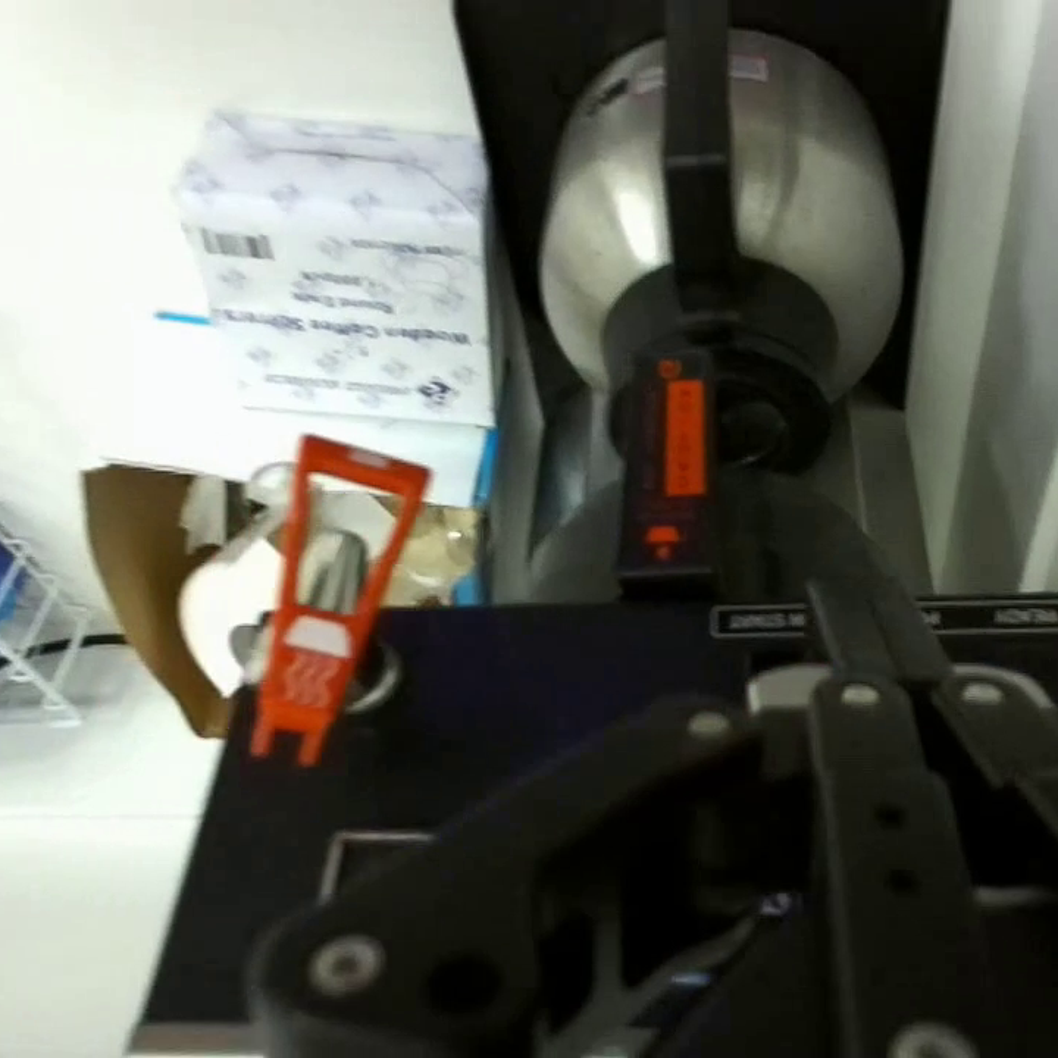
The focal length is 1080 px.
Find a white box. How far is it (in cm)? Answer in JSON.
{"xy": [334, 207], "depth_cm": 50.6}
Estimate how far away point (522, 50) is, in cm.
49.3
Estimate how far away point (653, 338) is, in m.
0.422
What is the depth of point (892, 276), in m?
0.481
